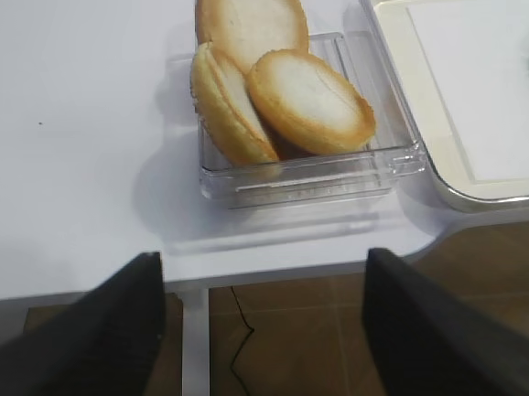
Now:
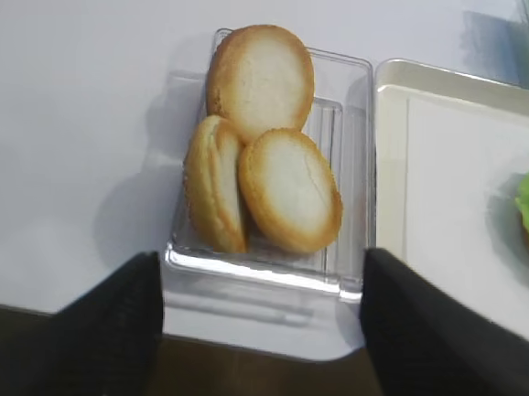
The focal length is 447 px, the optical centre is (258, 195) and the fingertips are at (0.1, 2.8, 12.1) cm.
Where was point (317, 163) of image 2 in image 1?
[330, 75]
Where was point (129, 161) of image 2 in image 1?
[150, 140]
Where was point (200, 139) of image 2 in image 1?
[197, 57]
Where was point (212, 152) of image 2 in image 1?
[212, 65]
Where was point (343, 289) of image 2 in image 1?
[399, 171]
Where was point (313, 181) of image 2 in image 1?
[331, 90]
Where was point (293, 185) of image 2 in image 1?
[310, 93]
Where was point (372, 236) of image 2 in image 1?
[412, 121]
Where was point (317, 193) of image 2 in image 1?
[339, 99]
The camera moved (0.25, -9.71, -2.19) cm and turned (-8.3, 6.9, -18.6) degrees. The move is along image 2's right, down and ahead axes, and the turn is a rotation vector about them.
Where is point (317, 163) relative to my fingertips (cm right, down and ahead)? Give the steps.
In image 1: (330, 75)
Lens distortion: small
Without the rotation = (330, 75) rotated by (8.3, -6.9, 18.6) degrees = (324, 28)
Shift in y = 28 − 163 = -135 px
Pixels from centre = 28 − 195 = -167 px
Depth = (focal length × move down − pixels from centre × move ahead) ÷ shift = (447 × (-9.71) − (-167) × (-2.19)) ÷ (-135) = (-4340.37 − 365.73) ÷ (-135) = -4706.1 ÷ (-135) = 34.9 cm
Right of the camera = (x − centre x) × depth ÷ focal length = (317 − 258) × 34.9 ÷ 447 = 4.6 cm
Down from the camera = (y − centre y) × depth ÷ focal length = (163 − 195) × 34.9 ÷ 447 = -2.5 cm
From the fingertips = (right, down, depth) − fingertips = (4.6, -2.5, 34.9) − (0.1, 2.8, 12.1) = (4.5, -5.3, 22.8) cm
If I closed now, would that point be between the fingertips? no
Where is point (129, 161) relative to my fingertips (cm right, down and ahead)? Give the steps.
In image 1: (150, 140)
Lens distortion: small
Without the rotation = (150, 140) rotated by (8.3, -6.9, 18.6) degrees = (123, 27)
Shift in y = 27 − 161 = -134 px
Pixels from centre = 27 − 195 = -168 px
Depth = (focal length × move down − pixels from centre × move ahead) ÷ shift = (447 × (-9.71) − (-168) × (-2.19)) ÷ (-134) = (-4340.37 − 367.92) ÷ (-134) = -4708.29 ÷ (-134) = 35.1 cm
Right of the camera = (x − centre x) × depth ÷ focal length = (129 − 258) × 35.1 ÷ 447 = -10.1 cm
Down from the camera = (y − centre y) × depth ÷ focal length = (161 − 195) × 35.1 ÷ 447 = -2.7 cm
From the fingertips = (right, down, depth) − fingertips = (-10.1, -2.7, 35.1) − (0.1, 2.8, 12.1) = (-10.2, -5.5, 23.0) cm
If I closed now, would that point be between the fingertips? no
